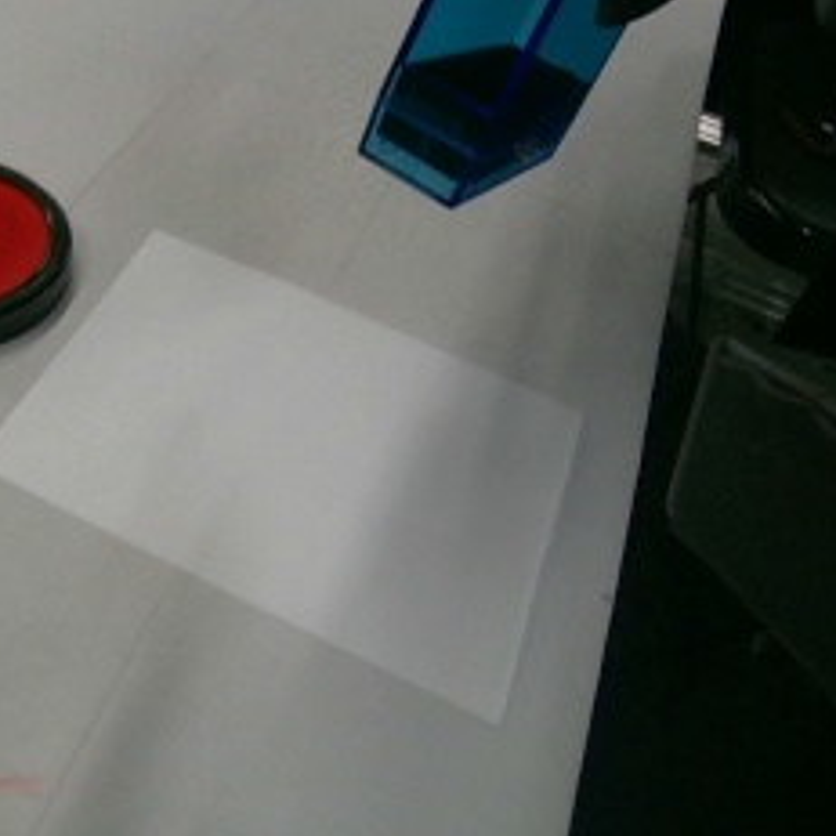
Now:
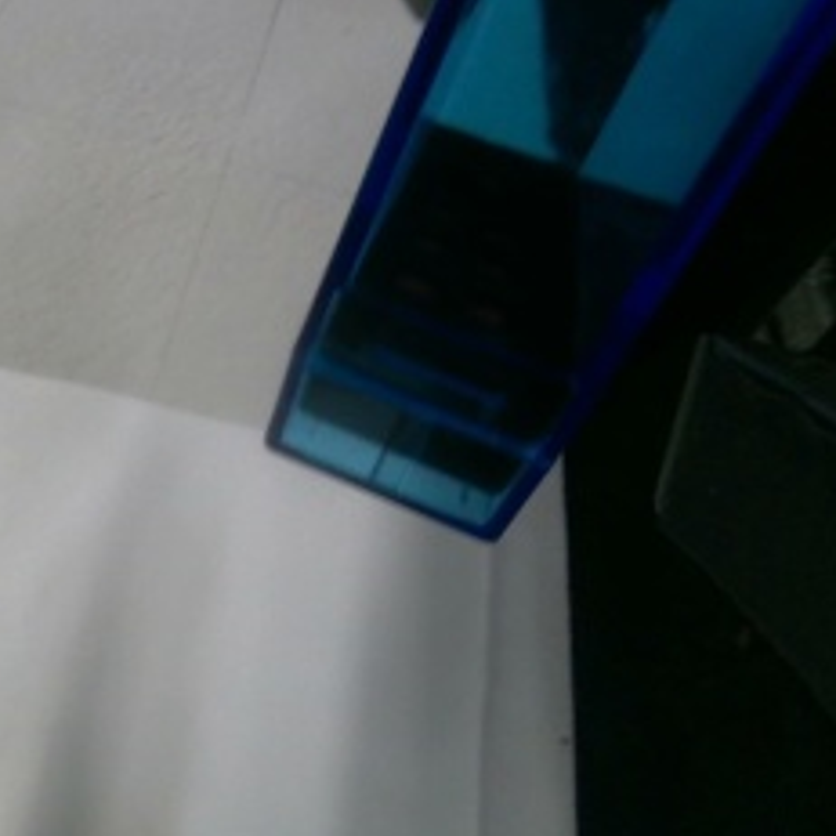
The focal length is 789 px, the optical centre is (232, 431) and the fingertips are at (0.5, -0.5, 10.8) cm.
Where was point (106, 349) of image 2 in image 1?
[299, 257]
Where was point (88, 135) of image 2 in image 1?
[305, 107]
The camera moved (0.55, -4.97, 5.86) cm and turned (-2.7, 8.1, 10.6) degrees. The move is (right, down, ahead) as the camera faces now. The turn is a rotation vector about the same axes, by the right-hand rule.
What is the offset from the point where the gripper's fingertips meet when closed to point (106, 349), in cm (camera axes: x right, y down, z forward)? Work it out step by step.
In image 1: (299, 257)
Lens distortion: small
Corrected for the turn = (299, 257) rotated by (2.7, -8.1, -10.6) degrees = (151, 218)
Shift in y = 218 - 349 = -131 px
Pixels from centre = 218 - 431 = -213 px
Depth = (focal length * move down - pixels from centre * move ahead) / shift = (789 * (-4.97) - (-213) * 5.86) / (-131) = (-3921.33 - (-1248.18)) / (-131) = -2673.15 / (-131) = 20.4 cm
Right of the camera = (x - centre x) * depth / focal length = (106 - 232) * 20.4 / 789 = -3.3 cm
Down from the camera = (y - centre y) * depth / focal length = (349 - 431) * 20.4 / 789 = -2.1 cm
Offset = (right, down, depth) - fingertips = (-3.3, -2.1, 20.4) - (0.5, -0.5, 10.8) = (-3.8, -1.6, 9.6) cm
Is that point where the fingertips would close? no
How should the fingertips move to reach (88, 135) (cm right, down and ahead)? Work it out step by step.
In image 1: (305, 107)
Lens distortion: small
Corrected for the turn = (305, 107) rotated by (2.7, -8.1, -10.6) degrees = (128, 64)
Shift in y = 64 - 135 = -71 px
Pixels from centre = 64 - 431 = -367 px
Depth = (focal length * move down - pixels from centre * move ahead) / shift = (789 * (-4.97) - (-367) * 5.86) / (-71) = (-3921.33 - (-2150.62)) / (-71) = -1770.71 / (-71) = 24.9 cm
Right of the camera = (x - centre x) * depth / focal length = (88 - 232) * 24.9 / 789 = -4.5 cm
Down from the camera = (y - centre y) * depth / focal length = (135 - 431) * 24.9 / 789 = -9.3 cm
Offset = (right, down, depth) - fingertips = (-4.5, -9.3, 24.9) - (0.5, -0.5, 10.8) = (-5.0, -8.8, 14.1) cm
Is that point where the fingertips would close? no
